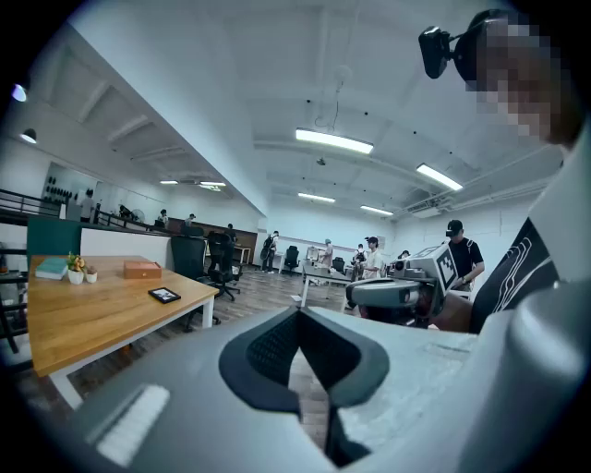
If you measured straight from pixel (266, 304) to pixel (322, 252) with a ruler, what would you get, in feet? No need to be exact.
~10 ft
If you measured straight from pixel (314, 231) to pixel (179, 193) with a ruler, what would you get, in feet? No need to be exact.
~19 ft
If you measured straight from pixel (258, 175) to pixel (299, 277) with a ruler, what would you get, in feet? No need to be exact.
~12 ft
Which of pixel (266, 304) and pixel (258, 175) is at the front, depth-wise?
Pixel (266, 304)
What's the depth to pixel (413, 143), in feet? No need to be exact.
~6 ft
